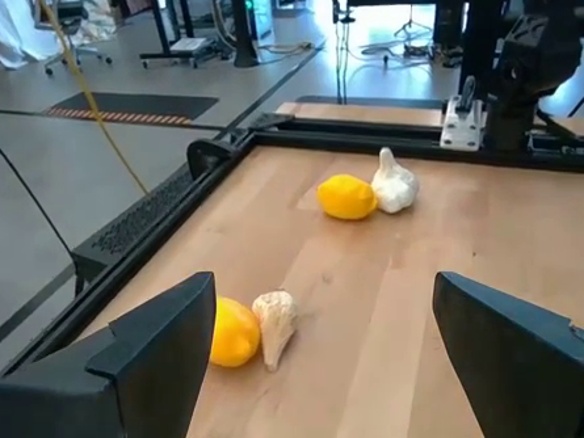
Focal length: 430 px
Which is at a greater distance from the camera, point (4, 185) or point (231, 186)?
Answer: point (4, 185)
Which is at a greater distance from the camera, point (292, 324) or point (208, 164)?
Answer: point (208, 164)
Which is at a greater distance from the camera, point (361, 213) or point (268, 350)?
Answer: point (361, 213)
please estimate depth for point (504, 243)
Answer: 44 cm
Estimate the real-world distance between point (231, 186) and point (292, 324).
Answer: 28 cm
